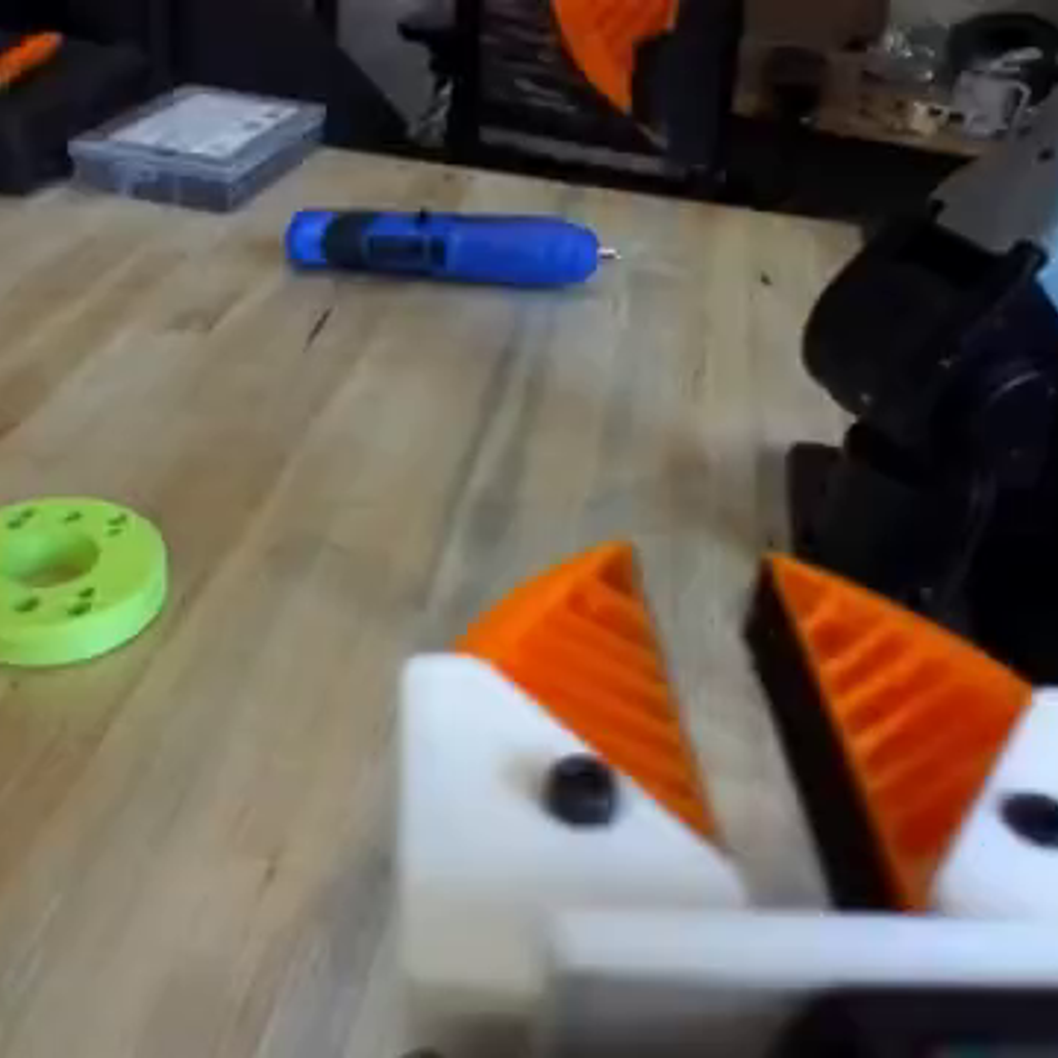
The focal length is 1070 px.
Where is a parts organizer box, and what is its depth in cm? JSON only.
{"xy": [201, 133], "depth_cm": 82.4}
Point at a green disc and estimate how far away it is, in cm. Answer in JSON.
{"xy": [54, 577], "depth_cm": 43.1}
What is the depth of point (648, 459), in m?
0.553
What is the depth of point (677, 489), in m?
0.531
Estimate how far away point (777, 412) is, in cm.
60.4
